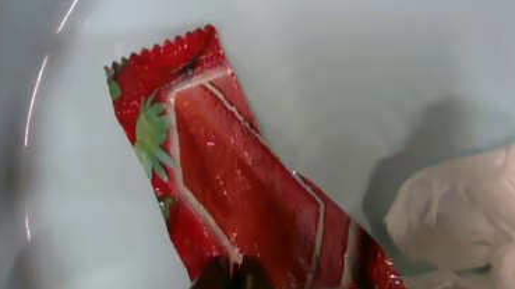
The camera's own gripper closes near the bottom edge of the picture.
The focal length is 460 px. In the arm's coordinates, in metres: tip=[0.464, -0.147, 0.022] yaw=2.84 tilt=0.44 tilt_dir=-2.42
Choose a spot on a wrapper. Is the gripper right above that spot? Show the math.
Wrapper: pixel (237, 187)
Going straight down, the gripper lands at: (219, 252)
Offset right in the picture: about 0.004 m
Offset up in the picture: about 0.016 m
Picture right, in the arm's axes = (cos(yaw), sin(yaw)) = (cos(2.84), sin(2.84)) = (-0.955, 0.297)
Picture up, in the arm's axes = (-sin(yaw), cos(yaw)) = (-0.297, -0.955)
Move = offset right * picture right + offset up * picture up = 0.004 * (-0.955, 0.297) + 0.016 * (-0.297, -0.955) = (-0.009, -0.014) m
Goal = tip + move = (0.464, -0.147) + (-0.009, -0.014) = (0.455, -0.161) m
Length of the move = sqrt((-0.009)^2 + (-0.014)^2) = 0.017 m
Lined up (within 0.02 m)? 0.017 < 0.02, so yes
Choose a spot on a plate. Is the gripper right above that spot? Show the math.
Plate: pixel (349, 7)
Going straight down, the gripper lands at: (219, 252)
Offset right in the picture: about 0.038 m
Offset up in the picture: about 0.062 m
Picture right, in the arm's axes = (cos(yaw), sin(yaw)) = (cos(2.84), sin(2.84)) = (-0.955, 0.297)
Picture up, in the arm's axes = (-sin(yaw), cos(yaw)) = (-0.297, -0.955)
Move = offset right * picture right + offset up * picture up = 0.038 * (-0.955, 0.297) + 0.062 * (-0.297, -0.955) = (-0.055, -0.048) m
Goal = tip + move = (0.464, -0.147) + (-0.055, -0.048) = (0.409, -0.195) m
Length of the move = sqrt((-0.055)^2 + (-0.048)^2) = 0.073 m
Lined up (within 0.02 m)? 0.073 >= 0.02, so no
